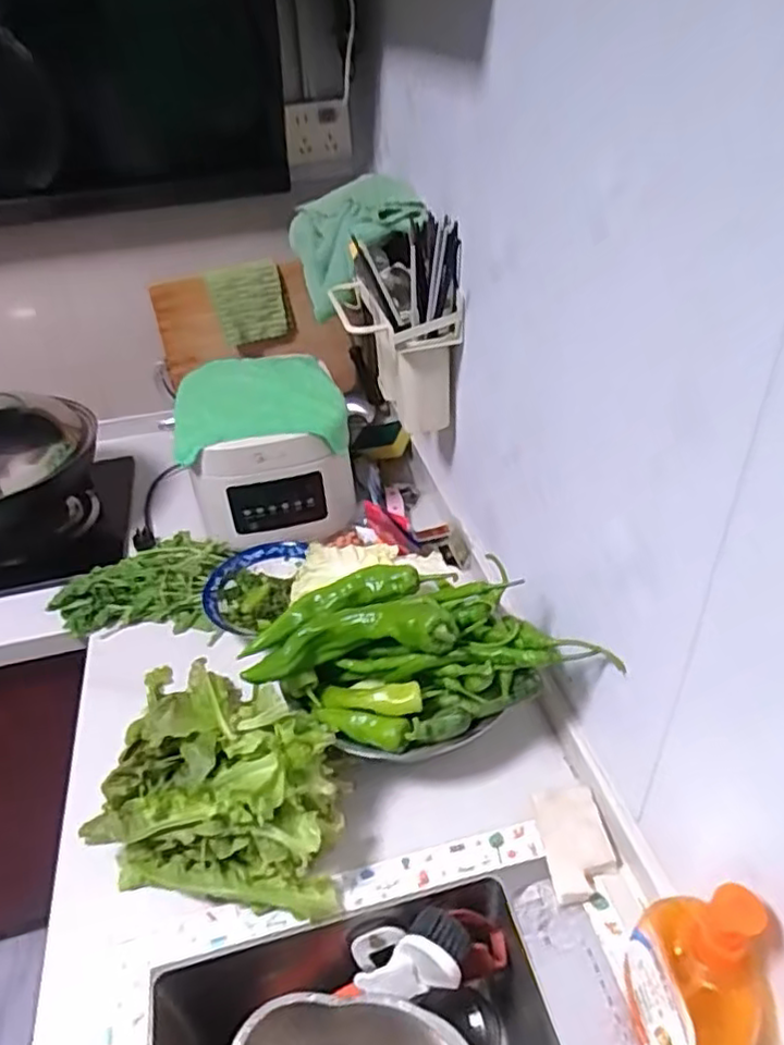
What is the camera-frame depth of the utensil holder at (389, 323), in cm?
91.3
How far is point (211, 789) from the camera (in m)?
0.572
